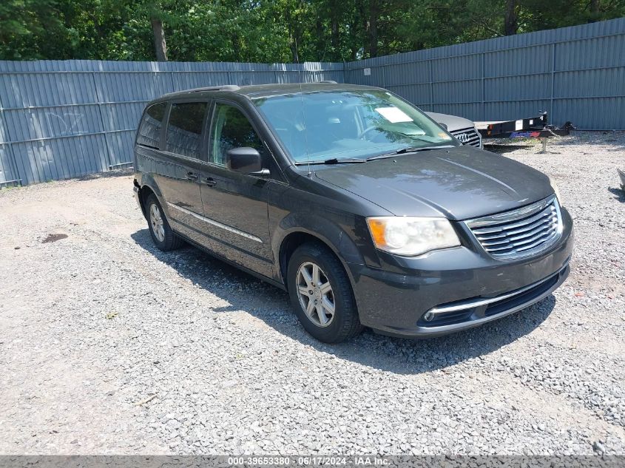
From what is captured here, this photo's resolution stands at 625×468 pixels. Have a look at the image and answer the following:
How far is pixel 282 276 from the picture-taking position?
4.12m

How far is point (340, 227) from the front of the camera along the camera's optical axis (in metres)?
3.42

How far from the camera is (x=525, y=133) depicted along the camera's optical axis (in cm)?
1121

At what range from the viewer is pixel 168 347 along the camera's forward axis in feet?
13.1

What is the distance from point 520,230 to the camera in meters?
3.39

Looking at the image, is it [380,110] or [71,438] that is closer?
[71,438]

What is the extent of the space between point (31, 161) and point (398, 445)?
43.5ft

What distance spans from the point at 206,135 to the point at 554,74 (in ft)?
44.7

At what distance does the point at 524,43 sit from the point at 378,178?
1450 cm

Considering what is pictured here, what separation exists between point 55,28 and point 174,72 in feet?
17.5

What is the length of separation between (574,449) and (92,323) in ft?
12.6

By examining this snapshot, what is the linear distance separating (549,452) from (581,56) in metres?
14.8

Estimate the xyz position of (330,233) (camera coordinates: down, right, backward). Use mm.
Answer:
(-5, 125, -3473)

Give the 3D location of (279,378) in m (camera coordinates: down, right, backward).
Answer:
(0.96, -0.22, -3.44)

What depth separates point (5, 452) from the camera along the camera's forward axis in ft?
9.59

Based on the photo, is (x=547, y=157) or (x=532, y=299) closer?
(x=532, y=299)

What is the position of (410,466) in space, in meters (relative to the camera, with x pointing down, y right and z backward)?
(1.16, 0.49, -2.57)

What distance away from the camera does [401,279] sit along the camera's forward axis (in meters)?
3.16

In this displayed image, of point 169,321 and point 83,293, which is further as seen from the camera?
point 83,293

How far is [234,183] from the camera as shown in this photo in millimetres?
4449

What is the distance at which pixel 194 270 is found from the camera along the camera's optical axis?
227 inches

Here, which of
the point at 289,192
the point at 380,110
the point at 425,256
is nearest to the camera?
the point at 425,256

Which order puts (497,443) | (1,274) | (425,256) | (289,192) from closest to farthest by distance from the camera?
(497,443) < (425,256) < (289,192) < (1,274)
